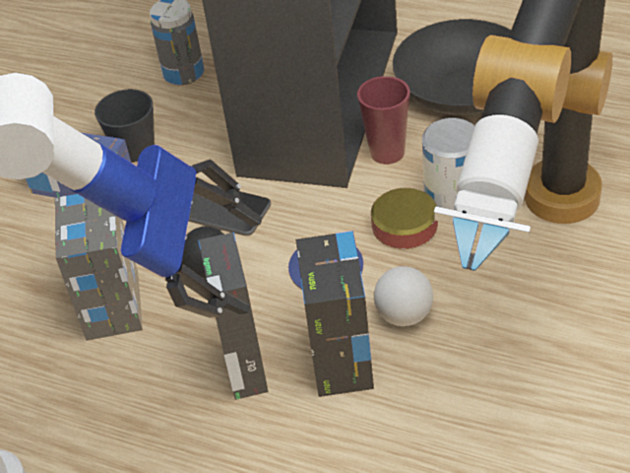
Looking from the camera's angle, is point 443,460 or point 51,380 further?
point 51,380

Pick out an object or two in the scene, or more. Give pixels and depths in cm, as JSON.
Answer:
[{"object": "ball", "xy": [403, 296], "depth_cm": 135.4}]

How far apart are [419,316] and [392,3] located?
0.59 metres

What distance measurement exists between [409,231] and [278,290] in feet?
0.59

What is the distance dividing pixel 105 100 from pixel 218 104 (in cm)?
17.3

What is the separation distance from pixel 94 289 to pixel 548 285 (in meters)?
0.55

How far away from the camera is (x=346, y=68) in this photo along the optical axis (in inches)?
68.78

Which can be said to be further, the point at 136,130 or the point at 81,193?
the point at 136,130

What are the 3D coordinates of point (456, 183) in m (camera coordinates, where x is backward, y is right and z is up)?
(-1.475, 0.178, 0.066)

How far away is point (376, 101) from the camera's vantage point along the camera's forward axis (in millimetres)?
1588

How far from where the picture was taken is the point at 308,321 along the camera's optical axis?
1245 mm

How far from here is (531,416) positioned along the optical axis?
1.30 meters

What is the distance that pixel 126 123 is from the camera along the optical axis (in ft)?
5.50

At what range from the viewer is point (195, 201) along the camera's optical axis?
1.58 metres

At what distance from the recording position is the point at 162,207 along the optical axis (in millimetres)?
1005

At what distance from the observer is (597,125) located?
1618 millimetres

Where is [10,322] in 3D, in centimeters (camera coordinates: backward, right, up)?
(-146.6, -38.1, -10.8)

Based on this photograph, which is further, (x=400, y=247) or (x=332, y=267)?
(x=400, y=247)
